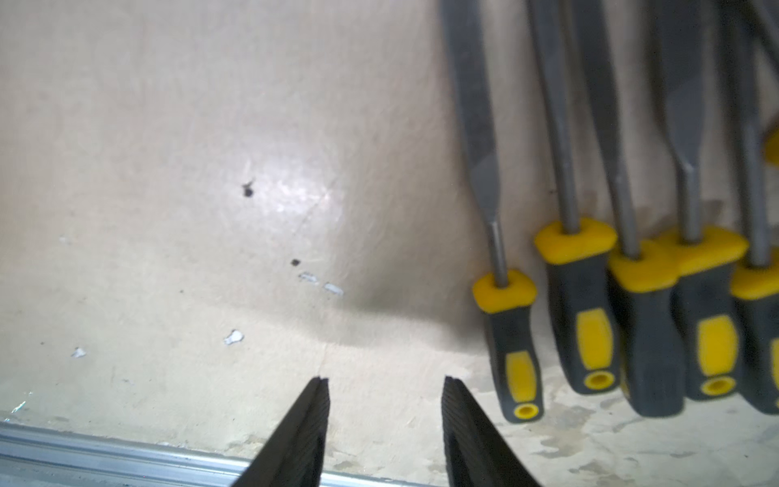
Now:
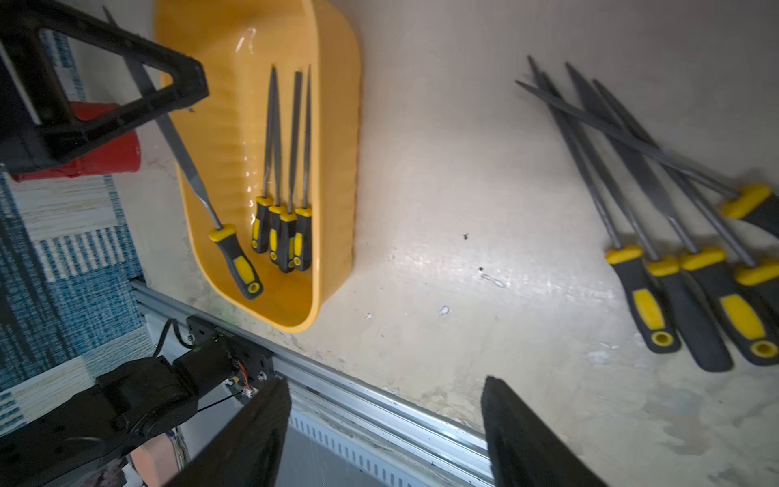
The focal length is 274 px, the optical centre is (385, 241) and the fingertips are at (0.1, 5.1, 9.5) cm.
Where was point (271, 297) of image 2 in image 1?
out of view
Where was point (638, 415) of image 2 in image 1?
[518, 434]
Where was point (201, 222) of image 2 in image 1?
out of view
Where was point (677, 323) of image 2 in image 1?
[630, 359]
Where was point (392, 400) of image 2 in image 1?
[181, 455]
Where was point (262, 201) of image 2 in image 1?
out of view
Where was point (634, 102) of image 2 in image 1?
out of view
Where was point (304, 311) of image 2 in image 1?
out of view
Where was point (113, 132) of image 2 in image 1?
out of view
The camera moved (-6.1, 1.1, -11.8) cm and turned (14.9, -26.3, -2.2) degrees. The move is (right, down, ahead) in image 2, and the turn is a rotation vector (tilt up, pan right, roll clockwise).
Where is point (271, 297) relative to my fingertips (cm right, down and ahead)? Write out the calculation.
Same point in image 1: out of view, so can't triangulate
Depth by eye ≈ 27.7 cm
Right of the camera ≈ -11.5 cm
Down from the camera ≈ 5.2 cm
From the fingertips = (right, down, depth) − fingertips = (-11.5, 5.2, 27.7) − (0.1, 5.1, 9.5) = (-11.6, 0.1, 18.2) cm
Between the fingers? no
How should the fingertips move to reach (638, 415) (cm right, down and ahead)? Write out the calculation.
Same point in image 1: (518, 434)
Lens distortion: small
With the camera's turn undone = (518, 434) rotated by (-14.9, 26.3, 2.2) degrees = (842, 770)
Parallax in y = 770 − 415 = 355 px
Pixels from centre = 770 − 241 = 529 px
Depth = (focal length × move down − pixels from centre × move ahead) / parallax = (274 × 1.1 − 529 × (-11.8)) / 355 = (301.4 − (-6242.2)) / 355 = 6543.6 / 355 = 18.4 cm
Right of the camera ≈ 17.1 cm
Down from the camera ≈ 11.0 cm
From the fingertips = (right, down, depth) − fingertips = (17.1, 11.0, 18.4) − (0.1, 5.1, 9.5) = (17.0, 5.9, 8.9) cm
Between the fingers? no
